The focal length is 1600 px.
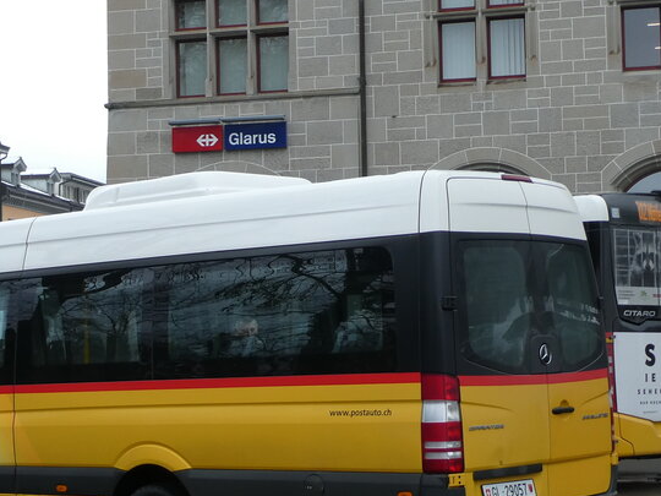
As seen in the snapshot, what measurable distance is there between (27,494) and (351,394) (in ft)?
9.68

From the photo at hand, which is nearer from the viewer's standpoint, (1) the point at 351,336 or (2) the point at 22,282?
(1) the point at 351,336

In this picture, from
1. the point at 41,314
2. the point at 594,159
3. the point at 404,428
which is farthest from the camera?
the point at 594,159

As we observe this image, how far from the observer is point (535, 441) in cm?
964

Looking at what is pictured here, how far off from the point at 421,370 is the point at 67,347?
3.05 m

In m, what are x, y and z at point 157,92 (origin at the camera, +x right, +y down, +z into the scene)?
(-3.38, -3.03, 31.01)

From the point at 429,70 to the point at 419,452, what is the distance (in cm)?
2147

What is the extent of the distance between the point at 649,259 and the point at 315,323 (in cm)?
816

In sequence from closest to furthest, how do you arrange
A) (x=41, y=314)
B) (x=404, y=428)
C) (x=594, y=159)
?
(x=404, y=428) < (x=41, y=314) < (x=594, y=159)

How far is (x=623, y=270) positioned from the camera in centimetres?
1688

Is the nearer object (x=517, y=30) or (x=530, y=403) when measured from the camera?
(x=530, y=403)

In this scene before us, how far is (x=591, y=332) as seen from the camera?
33.8 ft

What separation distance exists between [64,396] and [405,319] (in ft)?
9.63

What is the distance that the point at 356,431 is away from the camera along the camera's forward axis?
9.44 metres

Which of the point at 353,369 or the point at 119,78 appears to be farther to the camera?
the point at 119,78

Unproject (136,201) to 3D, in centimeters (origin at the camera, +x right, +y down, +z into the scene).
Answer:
(-145, -35, 1187)

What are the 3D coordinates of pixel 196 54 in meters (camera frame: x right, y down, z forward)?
(-2.63, -3.79, 31.26)

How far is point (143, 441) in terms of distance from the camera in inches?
412

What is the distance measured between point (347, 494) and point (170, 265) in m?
2.16

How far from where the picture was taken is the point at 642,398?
16.7 m

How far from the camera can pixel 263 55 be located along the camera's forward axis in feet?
102

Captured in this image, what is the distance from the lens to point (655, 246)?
17.3m

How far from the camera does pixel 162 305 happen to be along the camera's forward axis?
1061 centimetres
